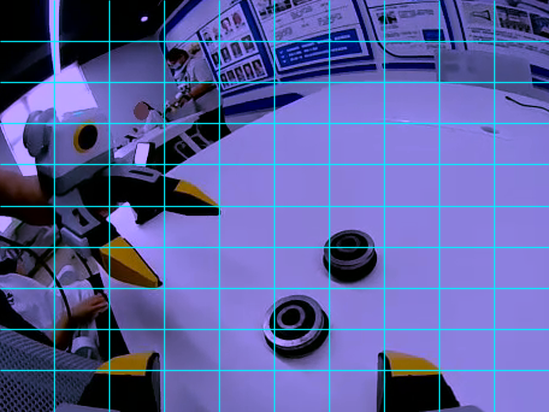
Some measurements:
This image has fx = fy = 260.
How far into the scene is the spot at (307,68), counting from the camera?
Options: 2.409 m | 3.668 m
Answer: 2.409 m
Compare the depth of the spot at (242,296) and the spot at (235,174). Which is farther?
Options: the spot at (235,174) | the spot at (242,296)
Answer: the spot at (235,174)
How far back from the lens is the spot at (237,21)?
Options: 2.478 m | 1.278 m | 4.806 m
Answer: 2.478 m
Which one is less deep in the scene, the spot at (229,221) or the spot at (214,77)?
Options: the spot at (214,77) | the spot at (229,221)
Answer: the spot at (229,221)
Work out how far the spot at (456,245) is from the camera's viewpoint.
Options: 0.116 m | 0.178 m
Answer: 0.178 m
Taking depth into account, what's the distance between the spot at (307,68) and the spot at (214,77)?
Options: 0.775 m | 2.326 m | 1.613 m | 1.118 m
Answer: 1.613 m
